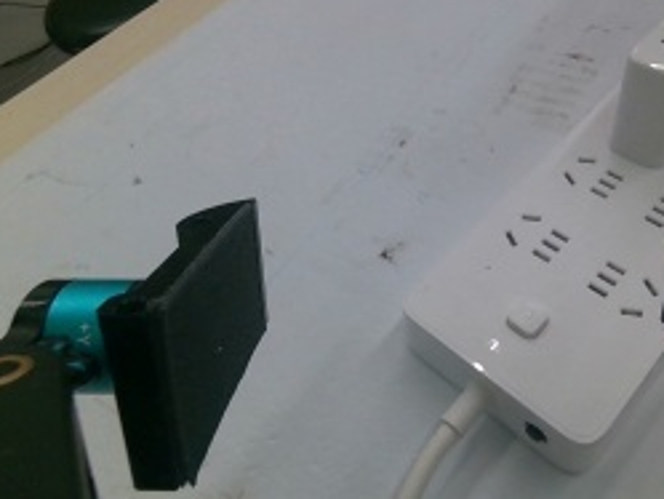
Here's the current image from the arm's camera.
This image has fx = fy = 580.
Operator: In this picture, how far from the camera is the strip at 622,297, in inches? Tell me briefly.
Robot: The distance from the camera to the strip at 622,297 is 7.8 in.
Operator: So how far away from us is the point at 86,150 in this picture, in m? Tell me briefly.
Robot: The point at 86,150 sits 0.364 m from the camera.
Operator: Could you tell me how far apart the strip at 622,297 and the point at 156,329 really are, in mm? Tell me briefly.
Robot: Measured in 3D, the distance from the strip at 622,297 to the point at 156,329 is 178 mm.
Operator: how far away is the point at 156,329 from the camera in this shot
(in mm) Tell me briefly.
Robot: The camera sees the point at 156,329 at a depth of 74 mm.
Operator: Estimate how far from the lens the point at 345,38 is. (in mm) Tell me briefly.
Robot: From where the picture was taken, the point at 345,38 is about 397 mm away.
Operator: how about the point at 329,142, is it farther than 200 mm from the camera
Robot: yes
